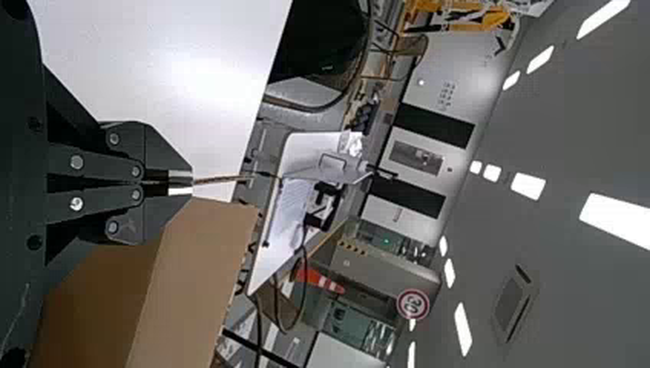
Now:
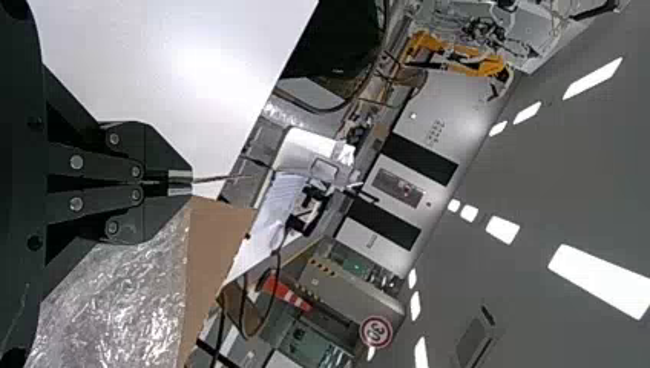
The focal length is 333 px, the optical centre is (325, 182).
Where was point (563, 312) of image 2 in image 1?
[599, 263]
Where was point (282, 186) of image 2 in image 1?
[292, 190]
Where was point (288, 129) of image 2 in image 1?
[289, 135]
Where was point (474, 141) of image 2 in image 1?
[488, 98]
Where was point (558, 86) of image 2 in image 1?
[570, 26]
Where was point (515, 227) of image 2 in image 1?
[541, 182]
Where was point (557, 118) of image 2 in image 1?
[572, 61]
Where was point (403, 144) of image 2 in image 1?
[415, 113]
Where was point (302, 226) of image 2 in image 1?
[320, 222]
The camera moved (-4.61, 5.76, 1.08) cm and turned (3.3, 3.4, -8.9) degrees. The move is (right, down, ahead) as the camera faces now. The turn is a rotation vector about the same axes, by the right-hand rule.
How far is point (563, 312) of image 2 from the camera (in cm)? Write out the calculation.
Same point in image 1: (599, 263)
Lens distortion: small
Without the rotation = (599, 263) rotated by (-3.3, -3.4, 8.9) degrees = (556, 319)
Parallax in x = 556 - 563 = -7 px, too small to triangulate
Depth ~ 272.3 cm
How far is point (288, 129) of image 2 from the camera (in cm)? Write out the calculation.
Same point in image 1: (289, 135)
Lens distortion: small
Without the rotation = (289, 135) rotated by (-3.3, -3.4, 8.9) degrees = (276, 148)
Parallax in y = 148 - 129 = 19 px
Pixels from centre = 148 - 182 = -34 px
Depth = (focal length * move down - pixels from centre * move ahead) / parallax = (333 * 5.76 - (-34) * 1.08) / 19 = (1918.08 - (-36.72)) / 19 = 1954.8 / 19 = 102.9 cm
